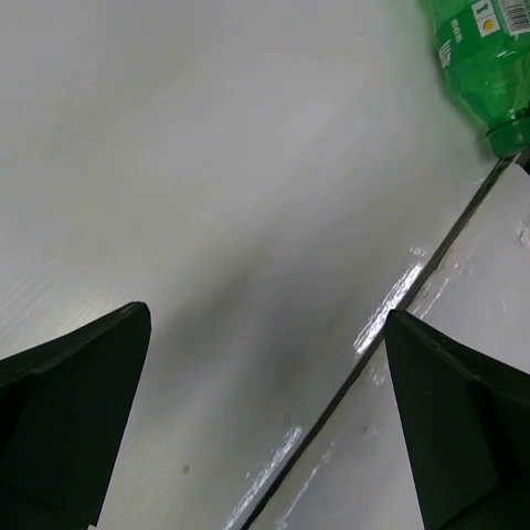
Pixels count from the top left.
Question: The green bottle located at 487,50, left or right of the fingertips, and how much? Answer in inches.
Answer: 5.3 right

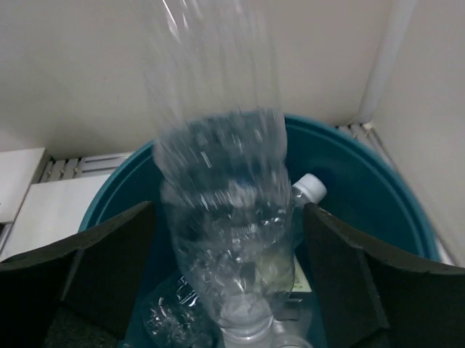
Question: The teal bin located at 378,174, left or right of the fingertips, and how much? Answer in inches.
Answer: 4.6 right

